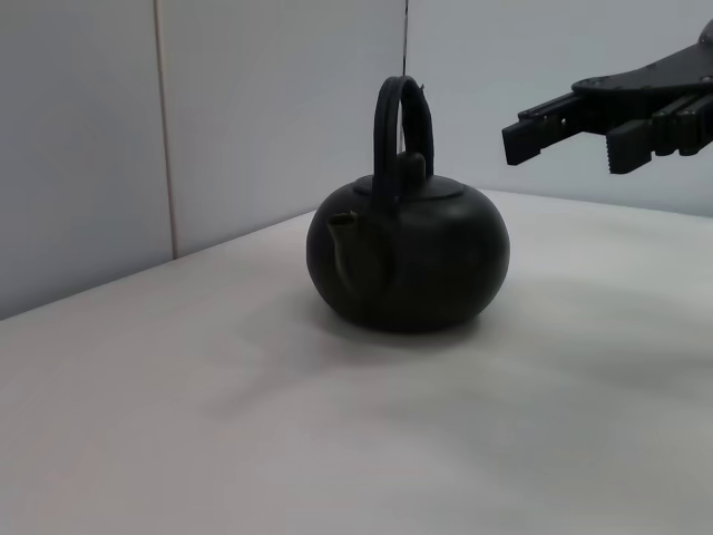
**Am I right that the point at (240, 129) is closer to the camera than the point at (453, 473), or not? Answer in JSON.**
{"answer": false}

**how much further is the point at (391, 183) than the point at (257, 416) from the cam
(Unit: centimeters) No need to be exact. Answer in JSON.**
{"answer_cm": 6}

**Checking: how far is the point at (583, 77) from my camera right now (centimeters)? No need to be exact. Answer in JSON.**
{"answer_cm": 77}

